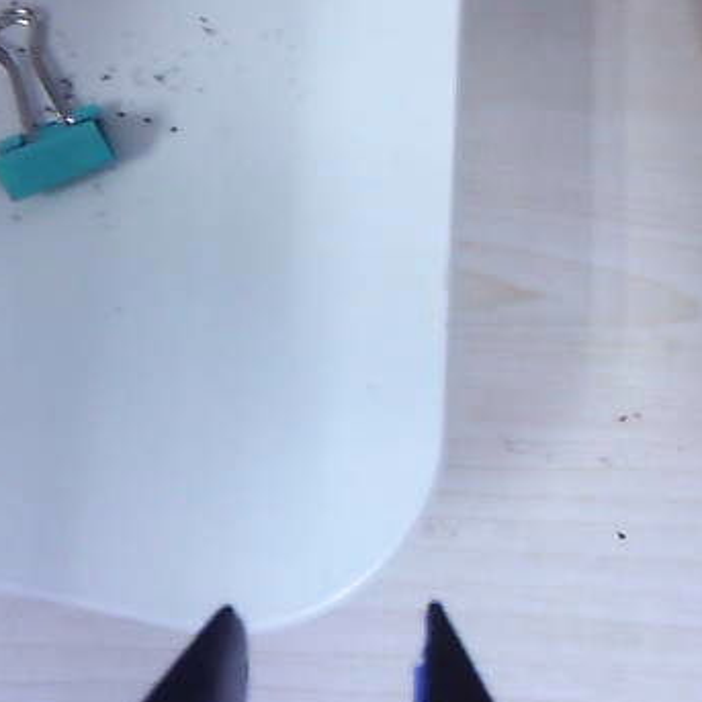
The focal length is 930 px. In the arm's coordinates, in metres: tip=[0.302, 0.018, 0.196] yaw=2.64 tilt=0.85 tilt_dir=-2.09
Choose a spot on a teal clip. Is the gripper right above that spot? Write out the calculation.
Teal clip: pixel (58, 150)
Where the gripper would land: (378, 574)
Gap right in the image ≈ -0.077 m
Gap up in the image ≈ 0.092 m
Image right, in the arm's axes = (cos(yaw), sin(yaw)) = (cos(2.64), sin(2.64)) = (-0.877, 0.481)
Image up, in the arm's axes = (-sin(yaw), cos(yaw)) = (-0.481, -0.877)
Move = gap right × image right + gap up × image up = -0.077 × (-0.877, 0.481) + 0.092 × (-0.481, -0.877) = (0.023, -0.118) m
Goal = tip + move = (0.302, 0.018) + (0.023, -0.118) = (0.325, -0.100) m
Length of the move = √(0.023² + (-0.118)²) = 0.120 m
Lined up (within 0.02 m)? 0.120 ≥ 0.02, so no
